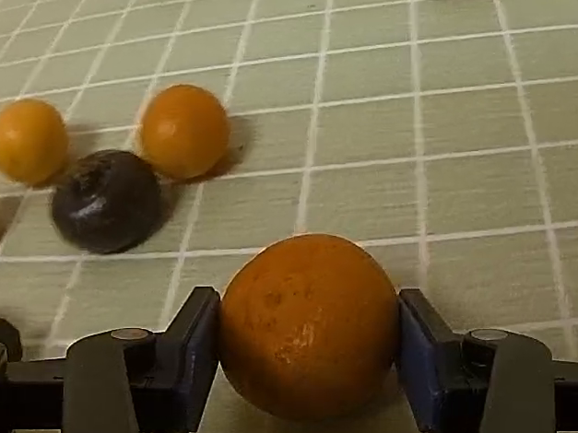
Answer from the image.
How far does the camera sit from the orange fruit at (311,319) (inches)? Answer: 4.7in.
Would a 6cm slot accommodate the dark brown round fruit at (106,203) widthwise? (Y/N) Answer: Y.
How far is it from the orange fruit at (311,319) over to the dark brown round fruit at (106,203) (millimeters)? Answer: 116mm.
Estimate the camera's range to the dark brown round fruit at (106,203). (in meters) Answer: 0.215m.
